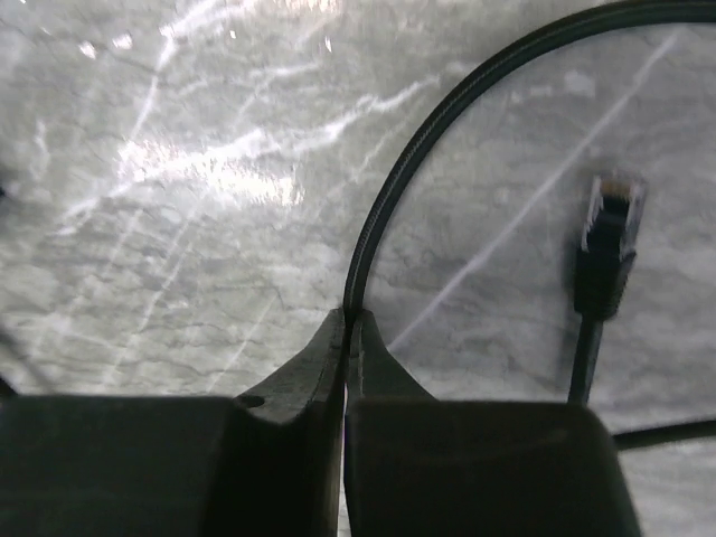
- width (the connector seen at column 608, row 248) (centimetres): 1.5
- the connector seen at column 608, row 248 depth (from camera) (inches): 4.8
